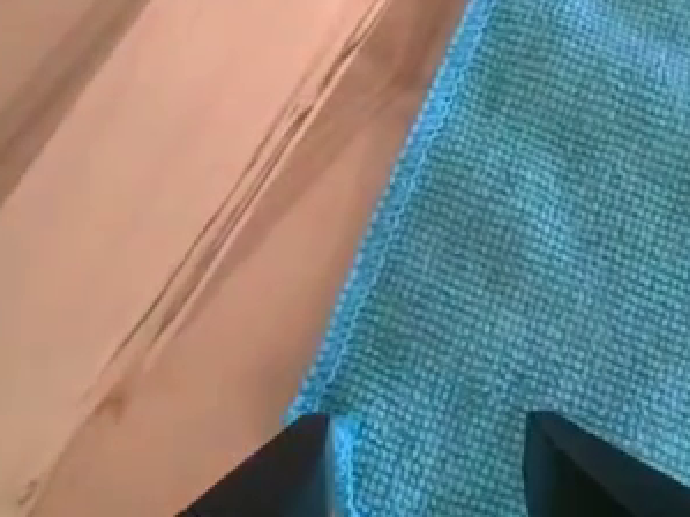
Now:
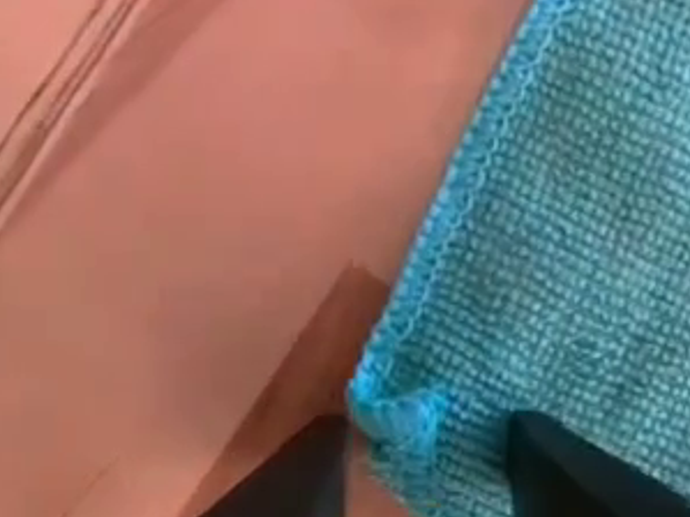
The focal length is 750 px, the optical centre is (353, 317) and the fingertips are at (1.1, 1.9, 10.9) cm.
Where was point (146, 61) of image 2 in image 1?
[290, 193]
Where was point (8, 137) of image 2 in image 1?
[189, 252]
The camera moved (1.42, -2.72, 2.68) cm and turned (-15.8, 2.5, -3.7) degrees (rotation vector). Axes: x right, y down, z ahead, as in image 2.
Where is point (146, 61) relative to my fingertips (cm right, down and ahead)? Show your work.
Match in image 1: (290, 193)
Lens distortion: small
Corrected for the turn = (290, 193) rotated by (15.8, -2.5, 3.7) degrees = (265, -42)
Shift in x = 265 − 146 = 119 px
Pixels from centre = 265 − 353 = -88 px
Depth = (focal length × move right − pixels from centre × move ahead) ÷ shift = (750 × 1.42 − (-88) × 2.68) ÷ 119 = (1065 − (-235.84)) ÷ 119 = 1300.84 ÷ 119 = 10.9 cm
Right of the camera = (x − centre x) × depth ÷ focal length = (146 − 353) × 10.9 ÷ 750 = -3.0 cm
Down from the camera = (y − centre y) × depth ÷ focal length = (61 − 317) × 10.9 ÷ 750 = -3.7 cm
Offset = (right, down, depth) − fingertips = (-3.0, -3.7, 10.9) − (1.1, 1.9, 10.9) = (-4.1, -5.6, 0.0) cm
Between the fingers? no
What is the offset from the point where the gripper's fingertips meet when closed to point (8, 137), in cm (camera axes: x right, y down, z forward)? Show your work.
Match in image 1: (189, 252)
Lens distortion: small
Corrected for the turn = (189, 252) rotated by (15.8, -2.5, 3.7) degrees = (154, 18)
Shift in x = 154 − 8 = 146 px
Pixels from centre = 154 − 353 = -199 px
Depth = (focal length × move right − pixels from centre × move ahead) ÷ shift = (750 × 1.42 − (-199) × 2.68) ÷ 146 = (1065 − (-533.32)) ÷ 146 = 1598.32 ÷ 146 = 10.9 cm
Right of the camera = (x − centre x) × depth ÷ focal length = (8 − 353) × 10.9 ÷ 750 = -5.0 cm
Down from the camera = (y − centre y) × depth ÷ focal length = (137 − 317) × 10.9 ÷ 750 = -2.6 cm
Offset = (right, down, depth) − fingertips = (-5.0, -2.6, 10.9) − (1.1, 1.9, 10.9) = (-6.1, -4.5, 0.0) cm
Between the fingers? no
